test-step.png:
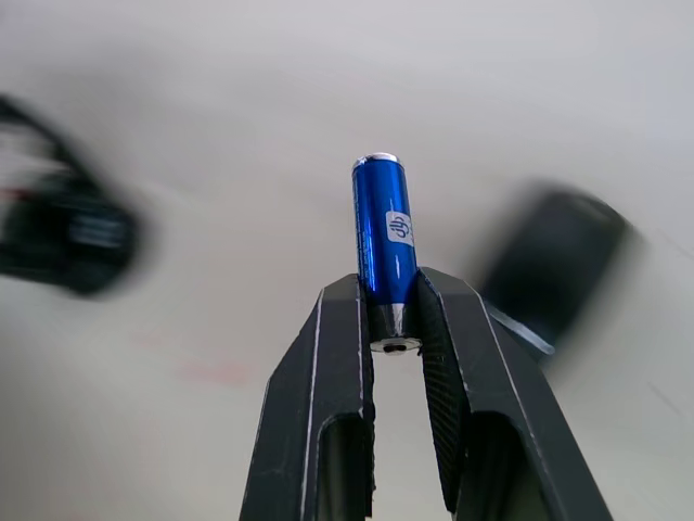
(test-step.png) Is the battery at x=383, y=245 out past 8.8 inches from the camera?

no

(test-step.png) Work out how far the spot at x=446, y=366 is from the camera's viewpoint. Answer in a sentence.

The distance from the camera to the spot at x=446, y=366 is 2.7 inches.

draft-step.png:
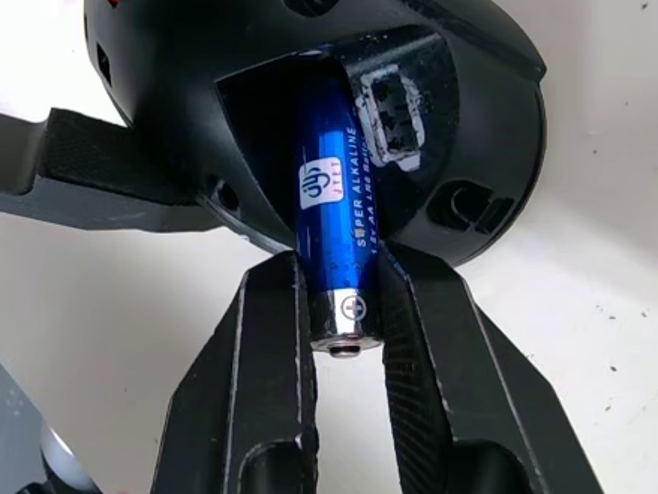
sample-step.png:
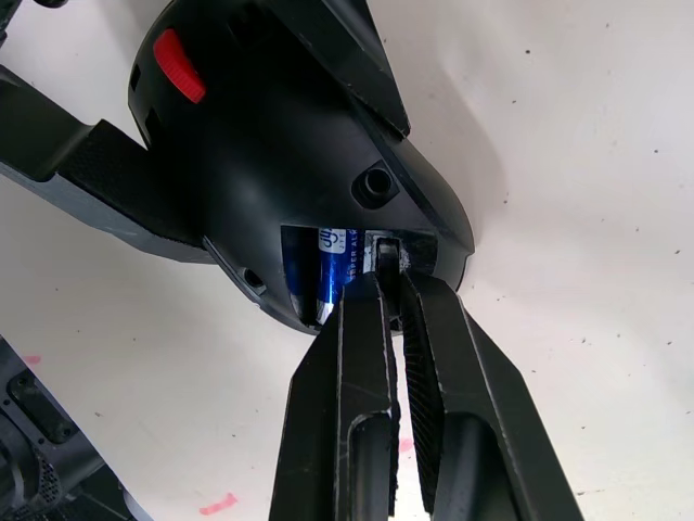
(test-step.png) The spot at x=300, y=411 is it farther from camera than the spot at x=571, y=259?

no

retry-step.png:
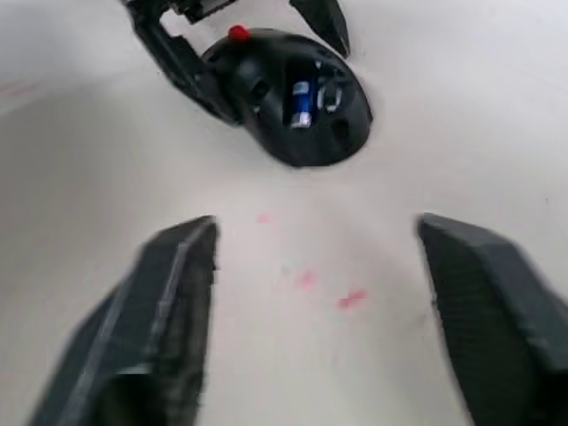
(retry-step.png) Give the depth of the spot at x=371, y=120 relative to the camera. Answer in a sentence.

The spot at x=371, y=120 is at a depth of 8.9 inches.

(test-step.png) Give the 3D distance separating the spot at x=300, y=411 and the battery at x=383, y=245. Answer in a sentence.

Taking depth into account, the spot at x=300, y=411 and the battery at x=383, y=245 are 1.9 inches apart.

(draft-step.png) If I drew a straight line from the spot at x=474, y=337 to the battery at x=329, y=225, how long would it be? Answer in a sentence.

The spot at x=474, y=337 and the battery at x=329, y=225 sit about 1.3 inches from each other.

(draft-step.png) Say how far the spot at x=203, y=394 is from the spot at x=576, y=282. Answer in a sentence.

A straight line from the spot at x=203, y=394 to the spot at x=576, y=282 would be 2.9 inches long.

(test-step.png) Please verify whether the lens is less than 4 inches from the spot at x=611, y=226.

no

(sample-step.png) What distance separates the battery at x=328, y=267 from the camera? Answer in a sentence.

The depth of the battery at x=328, y=267 is 4.4 inches.

